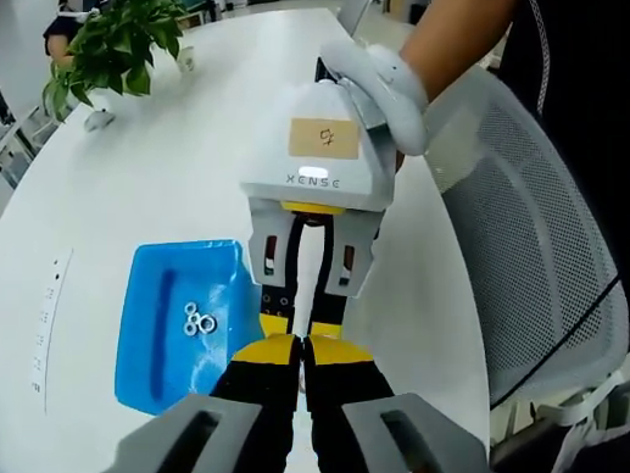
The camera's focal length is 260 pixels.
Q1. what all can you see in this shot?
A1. A blue tray with small metal rings, a hand-held gripper, a plant, a mesh-back chair, a paper strip and a table.

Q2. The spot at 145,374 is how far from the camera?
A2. From the look of it, the spot at 145,374 is 191 millimeters from the camera.

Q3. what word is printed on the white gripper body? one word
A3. XENSE

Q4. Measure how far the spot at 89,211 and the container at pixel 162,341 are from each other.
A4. Measured in 3D, the distance from the spot at 89,211 to the container at pixel 162,341 is 297 millimeters.

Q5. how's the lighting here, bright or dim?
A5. It's bright, with the tabletop looking close to washed out.

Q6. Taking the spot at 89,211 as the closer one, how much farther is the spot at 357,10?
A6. In this image, the spot at 357,10 is behind the spot at 89,211 by roughly 397 millimeters.

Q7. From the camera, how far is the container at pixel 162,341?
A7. Seen from the camera, the container at pixel 162,341 lies at a depth of 223 millimeters.

